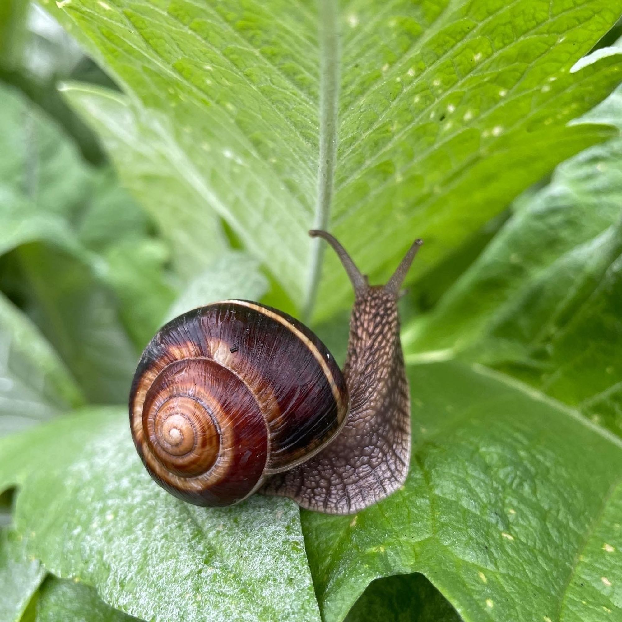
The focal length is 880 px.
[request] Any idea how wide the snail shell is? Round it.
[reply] 3 cm
